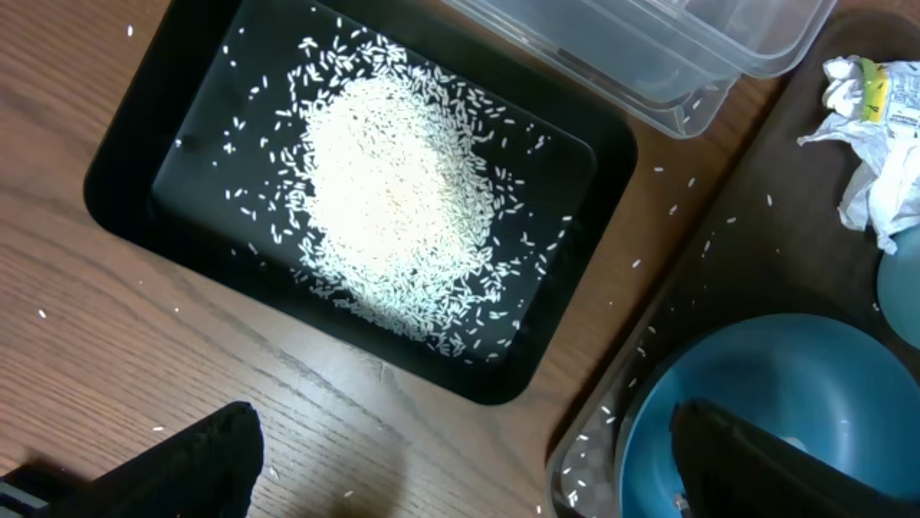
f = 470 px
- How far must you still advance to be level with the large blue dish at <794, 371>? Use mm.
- Roughly 181 mm
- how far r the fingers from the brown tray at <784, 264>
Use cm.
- Roughly 31.7 cm
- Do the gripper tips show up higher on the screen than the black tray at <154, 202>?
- No
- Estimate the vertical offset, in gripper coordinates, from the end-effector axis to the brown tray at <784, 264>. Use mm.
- 71 mm down
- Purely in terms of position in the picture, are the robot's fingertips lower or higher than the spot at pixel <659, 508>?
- Higher
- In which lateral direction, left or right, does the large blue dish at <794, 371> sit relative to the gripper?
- Right
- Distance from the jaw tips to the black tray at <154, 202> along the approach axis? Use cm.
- Roughly 20.3 cm
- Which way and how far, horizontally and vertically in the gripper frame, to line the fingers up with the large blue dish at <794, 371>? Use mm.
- 228 mm to the right / 137 mm down
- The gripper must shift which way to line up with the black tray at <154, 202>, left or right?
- Left
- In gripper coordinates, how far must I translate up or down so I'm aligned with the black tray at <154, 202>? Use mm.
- 22 mm down
